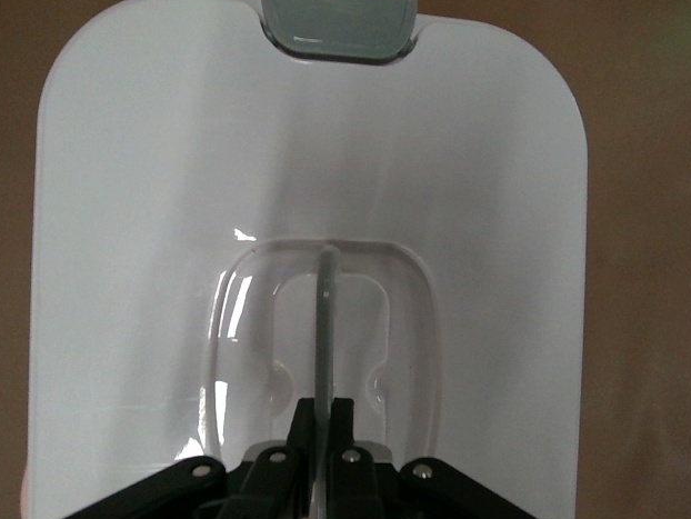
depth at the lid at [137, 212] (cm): 18.5
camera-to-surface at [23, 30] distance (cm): 31.5
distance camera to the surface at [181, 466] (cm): 11.1
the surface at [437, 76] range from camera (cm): 18.5
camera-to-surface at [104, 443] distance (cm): 17.8
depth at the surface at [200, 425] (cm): 19.4
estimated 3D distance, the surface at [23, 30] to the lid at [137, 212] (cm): 24.3
